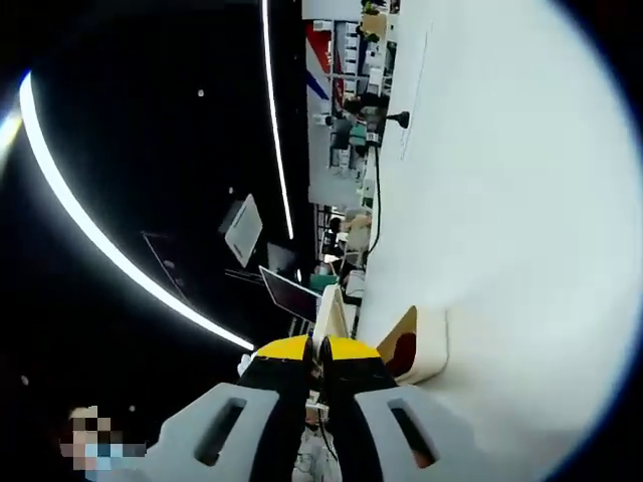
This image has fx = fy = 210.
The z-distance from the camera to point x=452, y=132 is thirteen centimetres.
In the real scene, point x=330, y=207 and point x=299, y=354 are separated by five hundred sixty-seven centimetres, point to point.
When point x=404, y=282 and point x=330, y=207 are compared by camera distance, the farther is point x=330, y=207.
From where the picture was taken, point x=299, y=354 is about eight centimetres away.
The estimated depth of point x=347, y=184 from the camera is five hundred twenty-four centimetres.
